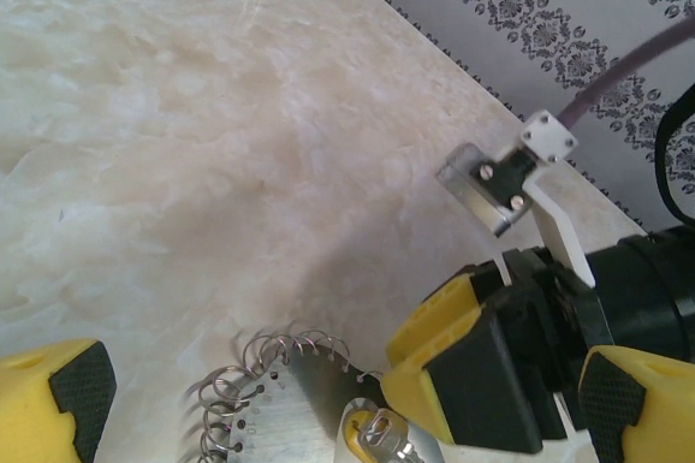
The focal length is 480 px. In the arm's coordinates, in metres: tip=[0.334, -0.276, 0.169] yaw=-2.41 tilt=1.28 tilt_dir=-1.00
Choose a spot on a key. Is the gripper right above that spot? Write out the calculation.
Key: at (388, 440)
Going straight down, the gripper lands: below the picture
Error right in the picture ~ 0.101 m
Error up in the picture ~ 0.041 m
Picture right, in the arm's axes = (cos(yaw), sin(yaw)) = (cos(-2.41), sin(-2.41)) = (-0.744, -0.668)
Picture up, in the arm's axes = (-sin(yaw), cos(yaw)) = (0.668, -0.744)
Move = error right * picture right + error up * picture up = 0.101 * (-0.744, -0.668) + 0.041 * (0.668, -0.744) = (-0.048, -0.098) m
Goal = tip + move = (0.334, -0.276) + (-0.048, -0.098) = (0.286, -0.374) m
Length of the move = sqrt((-0.048)**2 + (-0.098)**2) = 0.109 m
Lined up (within 0.02 m)? 0.109 >= 0.02, so no
